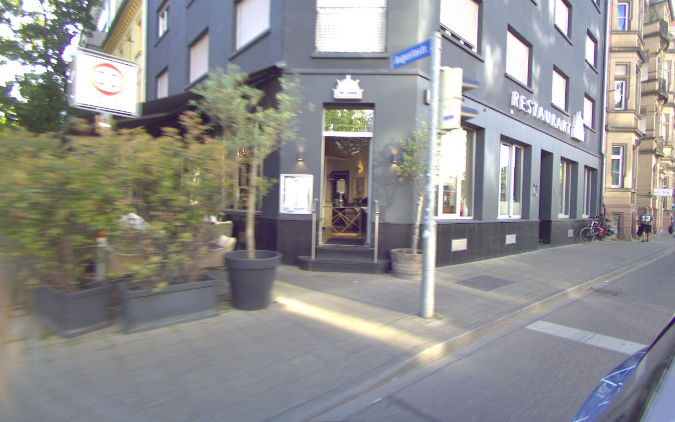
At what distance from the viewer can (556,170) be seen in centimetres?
1268

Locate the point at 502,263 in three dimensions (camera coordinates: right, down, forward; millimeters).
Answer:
(4182, 1341, 8585)

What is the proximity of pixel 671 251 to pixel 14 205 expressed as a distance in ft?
64.4

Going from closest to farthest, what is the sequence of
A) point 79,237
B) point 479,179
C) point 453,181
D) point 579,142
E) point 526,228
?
1. point 79,237
2. point 479,179
3. point 453,181
4. point 526,228
5. point 579,142

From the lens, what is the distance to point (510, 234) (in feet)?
33.7

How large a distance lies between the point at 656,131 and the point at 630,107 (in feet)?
30.8

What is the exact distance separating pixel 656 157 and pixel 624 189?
978 centimetres

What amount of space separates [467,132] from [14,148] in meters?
9.49

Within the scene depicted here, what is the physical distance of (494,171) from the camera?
31.0 feet

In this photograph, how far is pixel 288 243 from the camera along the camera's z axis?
23.8 ft

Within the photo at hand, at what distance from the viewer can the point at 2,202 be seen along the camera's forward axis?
3.08 m

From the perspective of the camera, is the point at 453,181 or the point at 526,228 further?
the point at 526,228

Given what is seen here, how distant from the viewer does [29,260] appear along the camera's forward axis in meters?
3.74

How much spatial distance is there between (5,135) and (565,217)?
52.5ft

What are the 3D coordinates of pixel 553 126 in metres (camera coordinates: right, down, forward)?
(7.94, -2.81, 12.59)

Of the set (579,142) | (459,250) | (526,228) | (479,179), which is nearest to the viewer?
(459,250)

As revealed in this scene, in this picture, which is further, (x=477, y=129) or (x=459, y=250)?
(x=477, y=129)

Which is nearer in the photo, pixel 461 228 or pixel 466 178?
pixel 461 228

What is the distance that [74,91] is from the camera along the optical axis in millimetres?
3990

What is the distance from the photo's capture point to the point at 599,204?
1690 cm

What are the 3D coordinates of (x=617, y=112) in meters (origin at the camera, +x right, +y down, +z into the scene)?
(14.41, -4.62, 17.68)

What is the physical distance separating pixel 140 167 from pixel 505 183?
1055 cm

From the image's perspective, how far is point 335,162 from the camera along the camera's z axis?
45.0 ft
